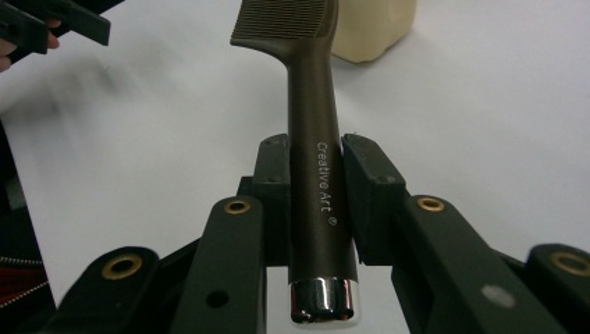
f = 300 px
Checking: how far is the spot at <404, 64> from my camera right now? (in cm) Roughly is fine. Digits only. 27
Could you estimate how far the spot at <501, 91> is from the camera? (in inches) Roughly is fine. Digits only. 9
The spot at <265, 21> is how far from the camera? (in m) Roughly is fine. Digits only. 0.14
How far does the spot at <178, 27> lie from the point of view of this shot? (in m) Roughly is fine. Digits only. 0.39
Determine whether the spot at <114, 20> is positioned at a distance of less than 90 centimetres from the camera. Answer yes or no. yes
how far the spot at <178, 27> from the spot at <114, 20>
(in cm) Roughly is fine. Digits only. 13
